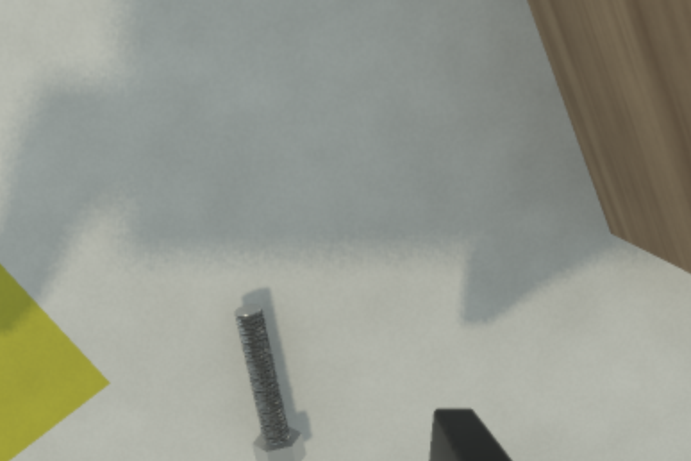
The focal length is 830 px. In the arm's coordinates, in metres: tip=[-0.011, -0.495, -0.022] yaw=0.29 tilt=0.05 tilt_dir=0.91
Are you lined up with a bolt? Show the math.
Bolt: pixel (266, 393)
Spot straight below the gripper: (167, 359)
Gap right in the picture ≈ 0.020 m
Gap up in the picture ≈ -0.005 m
Picture right, in the arm's axes = (cos(yaw), sin(yaw)) = (cos(0.29), sin(0.29)) = (0.958, 0.286)
Picture up, in the arm's axes = (-sin(yaw), cos(yaw)) = (-0.286, 0.958)
Move = gap right × picture right + gap up × picture up = 0.020 × (0.958, 0.286) + (-0.005) × (-0.286, 0.958) = (0.021, 0.001) m
New position = tip + move = (-0.011, -0.495) + (0.021, 0.001) = (0.010, -0.494) m
Distance to move = √(0.021² + 0.001²) = 0.021 m
Lined up (within 0.02 m)? 0.021 ≥ 0.02, so no
